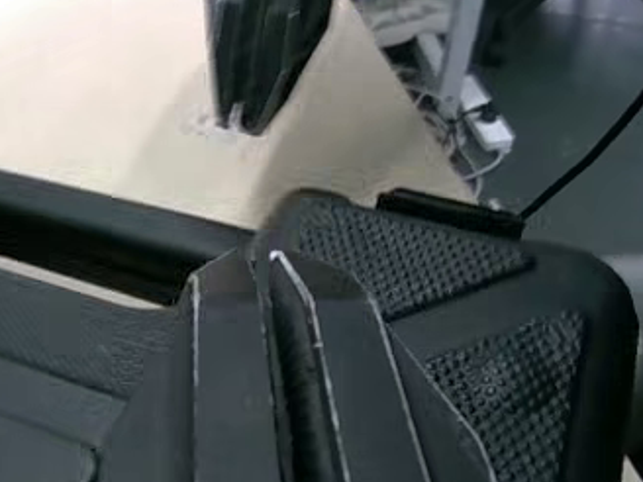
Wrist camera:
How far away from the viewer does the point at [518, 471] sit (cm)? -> 11.7 cm.
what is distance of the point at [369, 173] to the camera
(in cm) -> 28.8 cm.
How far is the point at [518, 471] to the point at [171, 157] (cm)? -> 21.2 cm.
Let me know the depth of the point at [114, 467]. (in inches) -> 2.4 in.
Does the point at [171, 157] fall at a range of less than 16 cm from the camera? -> No.
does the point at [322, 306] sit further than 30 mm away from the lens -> Yes.
